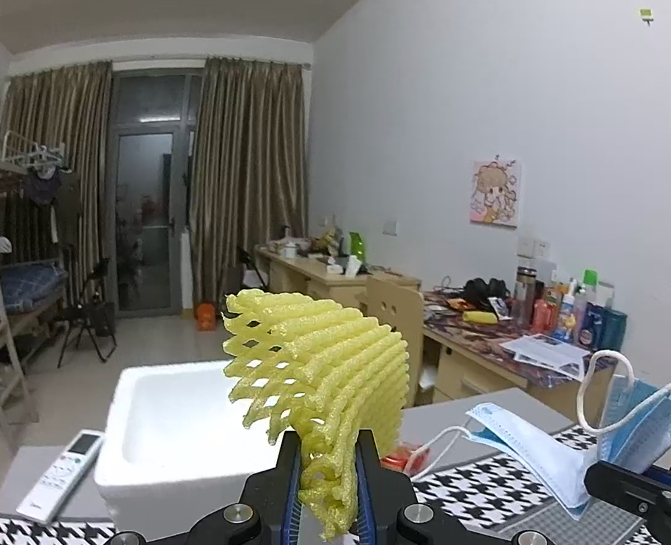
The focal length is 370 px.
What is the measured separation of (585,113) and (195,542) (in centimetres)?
161.3

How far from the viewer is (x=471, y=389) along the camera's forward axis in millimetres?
977

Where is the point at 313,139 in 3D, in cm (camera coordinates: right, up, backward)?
(-21.5, 141.1, -376.7)

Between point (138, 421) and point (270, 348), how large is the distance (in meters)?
0.255

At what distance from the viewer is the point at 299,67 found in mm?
3744

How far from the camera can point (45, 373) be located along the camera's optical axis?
2.080 meters

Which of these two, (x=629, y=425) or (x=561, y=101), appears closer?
(x=629, y=425)

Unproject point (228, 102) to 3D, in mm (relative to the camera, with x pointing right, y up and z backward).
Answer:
(-1070, 1807, -3495)

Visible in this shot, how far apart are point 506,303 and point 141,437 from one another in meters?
1.391

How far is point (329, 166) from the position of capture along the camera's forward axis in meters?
3.437

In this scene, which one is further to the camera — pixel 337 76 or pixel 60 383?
pixel 337 76

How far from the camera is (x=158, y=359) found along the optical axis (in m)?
2.535

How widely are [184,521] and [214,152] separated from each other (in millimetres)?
3797

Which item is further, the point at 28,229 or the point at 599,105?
the point at 28,229

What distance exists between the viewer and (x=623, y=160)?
0.995 metres

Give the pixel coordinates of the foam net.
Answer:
(324, 384)

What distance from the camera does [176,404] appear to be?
0.326m

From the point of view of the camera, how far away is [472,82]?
1.685 metres
